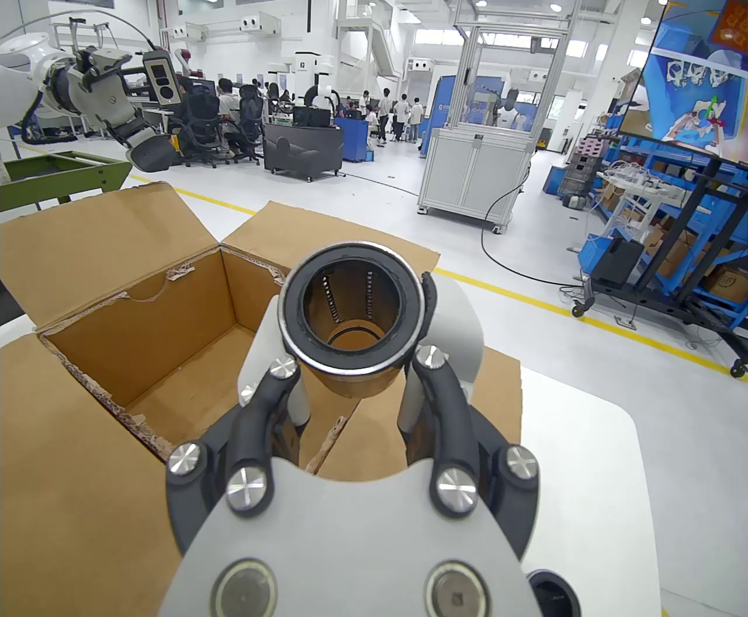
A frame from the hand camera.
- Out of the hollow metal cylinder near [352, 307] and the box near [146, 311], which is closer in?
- the hollow metal cylinder
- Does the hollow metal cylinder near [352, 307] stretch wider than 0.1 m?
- no
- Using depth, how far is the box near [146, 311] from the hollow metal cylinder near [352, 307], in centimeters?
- approx. 33.8 cm
